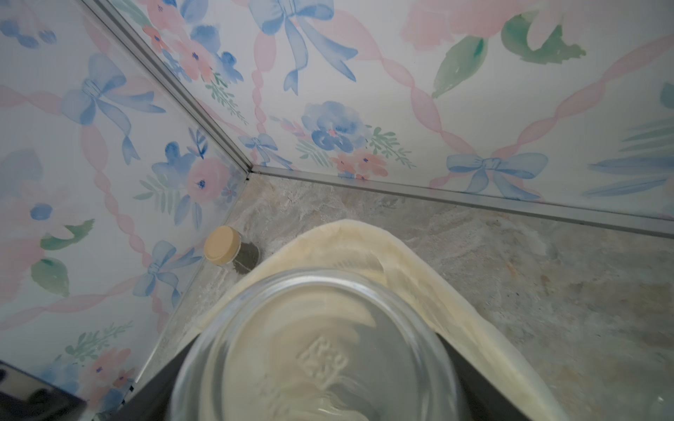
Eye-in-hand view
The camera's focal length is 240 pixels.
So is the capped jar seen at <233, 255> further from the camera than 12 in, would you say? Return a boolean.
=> True
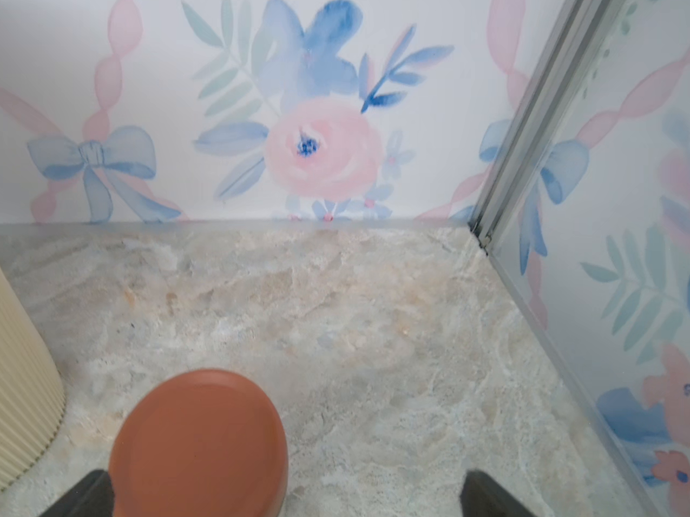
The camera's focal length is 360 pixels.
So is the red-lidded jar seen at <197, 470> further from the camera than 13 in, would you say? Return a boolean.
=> False
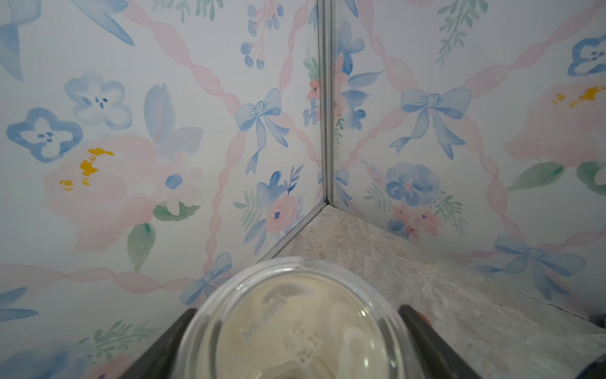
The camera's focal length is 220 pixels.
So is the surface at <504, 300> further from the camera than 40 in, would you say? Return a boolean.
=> False
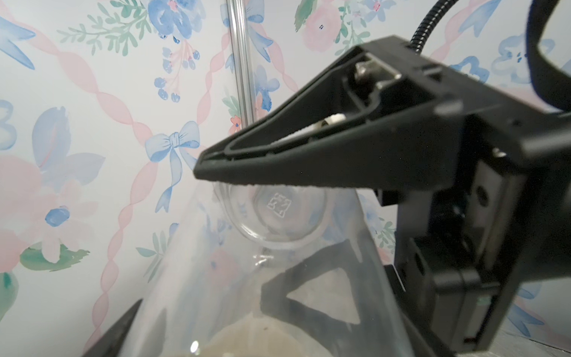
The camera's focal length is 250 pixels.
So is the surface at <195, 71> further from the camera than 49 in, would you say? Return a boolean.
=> False
